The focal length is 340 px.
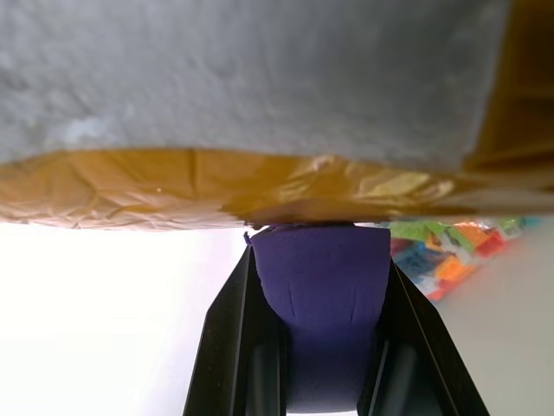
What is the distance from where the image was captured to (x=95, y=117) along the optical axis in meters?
0.048

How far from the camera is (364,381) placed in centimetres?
6.9

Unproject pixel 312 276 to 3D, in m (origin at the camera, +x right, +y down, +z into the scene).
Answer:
(0.006, 0.012, 0.063)

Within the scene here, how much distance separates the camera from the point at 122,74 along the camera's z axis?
0.043 meters

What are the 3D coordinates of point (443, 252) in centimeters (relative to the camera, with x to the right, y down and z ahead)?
(19.2, 5.1, 39.5)

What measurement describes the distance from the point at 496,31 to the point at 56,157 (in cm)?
6.2

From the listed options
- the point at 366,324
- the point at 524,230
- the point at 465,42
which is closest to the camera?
the point at 465,42

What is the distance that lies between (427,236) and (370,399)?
1.194ft

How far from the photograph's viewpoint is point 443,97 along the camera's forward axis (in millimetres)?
42

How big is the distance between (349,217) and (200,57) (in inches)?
1.34

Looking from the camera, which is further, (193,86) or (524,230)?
(524,230)

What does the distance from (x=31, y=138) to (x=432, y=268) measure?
0.435 m

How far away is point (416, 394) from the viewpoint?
0.198 ft

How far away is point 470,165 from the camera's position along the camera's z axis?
0.157 ft

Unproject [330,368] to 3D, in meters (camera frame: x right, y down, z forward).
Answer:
(0.010, 0.031, 0.065)

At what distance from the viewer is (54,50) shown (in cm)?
4.2

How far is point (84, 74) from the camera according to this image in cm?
4.4

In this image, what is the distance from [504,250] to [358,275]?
0.373 meters

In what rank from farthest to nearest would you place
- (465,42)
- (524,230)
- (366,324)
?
(524,230), (366,324), (465,42)

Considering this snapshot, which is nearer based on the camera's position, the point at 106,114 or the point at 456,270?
the point at 106,114

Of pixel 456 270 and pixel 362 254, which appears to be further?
pixel 456 270

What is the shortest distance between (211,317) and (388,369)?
0.034 metres

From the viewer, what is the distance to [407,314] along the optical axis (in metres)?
0.061
